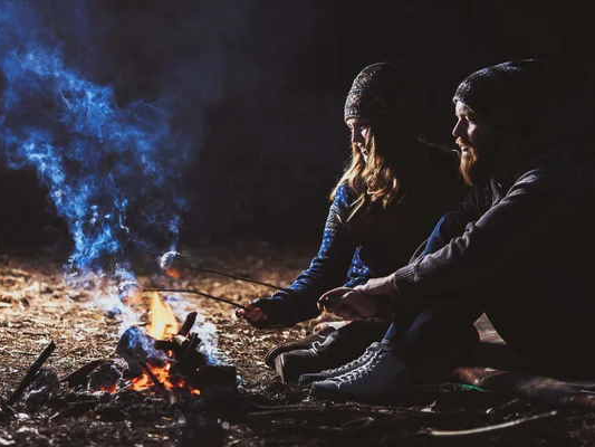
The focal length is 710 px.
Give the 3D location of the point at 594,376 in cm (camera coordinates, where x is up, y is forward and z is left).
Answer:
(-70, 329, -137)

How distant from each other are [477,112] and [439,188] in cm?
87

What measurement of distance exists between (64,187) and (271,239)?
3234mm

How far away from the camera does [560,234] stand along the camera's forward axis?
10.7 ft

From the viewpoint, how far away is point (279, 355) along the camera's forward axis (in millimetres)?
4179

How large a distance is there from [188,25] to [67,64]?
2243mm

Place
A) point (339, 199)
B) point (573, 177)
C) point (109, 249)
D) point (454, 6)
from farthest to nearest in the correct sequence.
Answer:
point (454, 6)
point (109, 249)
point (339, 199)
point (573, 177)

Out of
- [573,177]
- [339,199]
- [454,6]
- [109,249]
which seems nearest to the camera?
[573,177]

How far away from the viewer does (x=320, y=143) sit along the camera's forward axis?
11.9m

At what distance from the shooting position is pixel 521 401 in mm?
3234

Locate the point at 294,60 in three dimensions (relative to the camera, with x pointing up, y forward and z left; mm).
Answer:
(2587, 11383, 53)

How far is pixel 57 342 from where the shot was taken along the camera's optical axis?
5.05 metres

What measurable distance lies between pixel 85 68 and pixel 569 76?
20.6 ft

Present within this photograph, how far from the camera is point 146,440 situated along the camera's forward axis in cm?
292

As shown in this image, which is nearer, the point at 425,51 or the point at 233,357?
the point at 233,357

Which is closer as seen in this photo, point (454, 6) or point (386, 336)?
point (386, 336)

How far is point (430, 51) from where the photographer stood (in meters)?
10.9

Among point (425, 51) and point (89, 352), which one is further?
point (425, 51)

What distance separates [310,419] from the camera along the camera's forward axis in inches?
124

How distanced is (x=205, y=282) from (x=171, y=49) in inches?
173

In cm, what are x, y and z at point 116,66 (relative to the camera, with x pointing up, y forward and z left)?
(229, 1042, 264)

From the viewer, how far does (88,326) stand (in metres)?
5.65

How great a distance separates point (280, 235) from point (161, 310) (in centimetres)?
710
